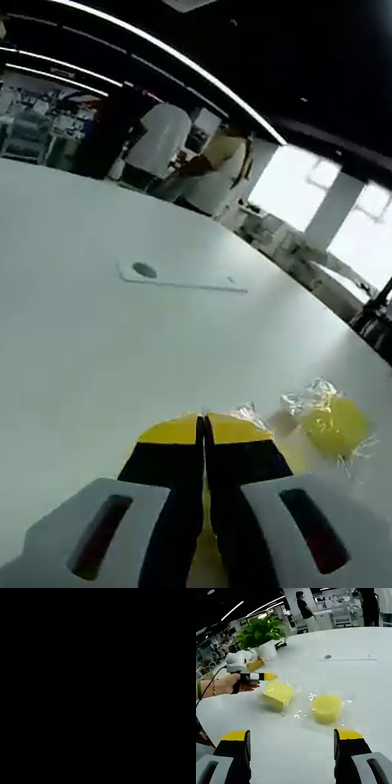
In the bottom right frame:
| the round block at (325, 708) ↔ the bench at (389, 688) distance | 23.2 cm |
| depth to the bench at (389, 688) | 26.7 cm |
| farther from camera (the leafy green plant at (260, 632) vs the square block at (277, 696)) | the leafy green plant |
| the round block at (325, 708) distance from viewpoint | 27.5 cm |
